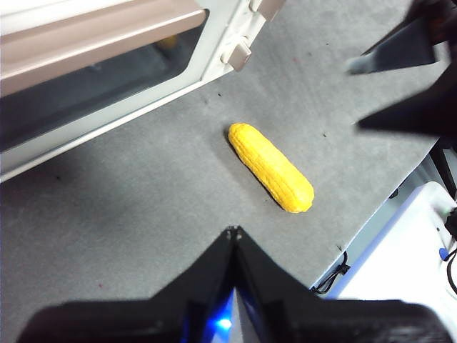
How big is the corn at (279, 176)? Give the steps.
True span ~ 13.3 cm
Endpoints: (231, 125), (308, 208)
Span in the image = sqrt((308 - 231)**2 + (208 - 125)**2) = 113 px
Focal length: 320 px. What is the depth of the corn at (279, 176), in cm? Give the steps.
Distance from the camera = focal length * true span / span in the image = 320 * 13.3 / 113 = 37.7 cm
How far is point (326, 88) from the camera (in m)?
0.511
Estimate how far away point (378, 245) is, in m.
0.440
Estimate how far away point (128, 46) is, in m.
0.176
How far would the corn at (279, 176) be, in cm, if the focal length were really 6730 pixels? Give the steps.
Distance from the camera = focal length * true span / span in the image = 6730 * 13.3 / 113 = 792.1 cm
